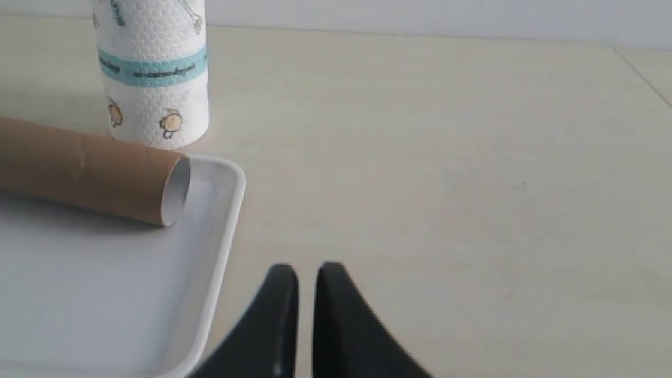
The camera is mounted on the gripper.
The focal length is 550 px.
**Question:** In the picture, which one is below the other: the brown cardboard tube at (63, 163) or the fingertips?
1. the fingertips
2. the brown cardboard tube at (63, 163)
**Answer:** 1

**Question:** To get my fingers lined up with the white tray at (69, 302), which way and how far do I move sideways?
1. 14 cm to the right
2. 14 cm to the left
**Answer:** 2

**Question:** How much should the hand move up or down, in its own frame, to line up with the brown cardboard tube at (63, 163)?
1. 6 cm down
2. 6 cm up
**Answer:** 1

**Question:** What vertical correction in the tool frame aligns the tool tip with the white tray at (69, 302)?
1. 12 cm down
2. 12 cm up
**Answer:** 1

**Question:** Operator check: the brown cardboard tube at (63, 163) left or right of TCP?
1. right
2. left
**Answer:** 2

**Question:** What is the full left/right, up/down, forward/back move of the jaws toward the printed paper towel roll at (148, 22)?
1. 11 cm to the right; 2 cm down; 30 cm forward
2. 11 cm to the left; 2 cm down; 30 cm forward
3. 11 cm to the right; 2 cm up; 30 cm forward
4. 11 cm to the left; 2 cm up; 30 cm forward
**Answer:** 4

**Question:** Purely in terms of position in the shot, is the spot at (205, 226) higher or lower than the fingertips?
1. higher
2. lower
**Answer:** 1

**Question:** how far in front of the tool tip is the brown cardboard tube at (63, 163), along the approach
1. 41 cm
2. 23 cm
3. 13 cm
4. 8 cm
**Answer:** 2

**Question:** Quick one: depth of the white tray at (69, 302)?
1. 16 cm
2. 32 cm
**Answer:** 2

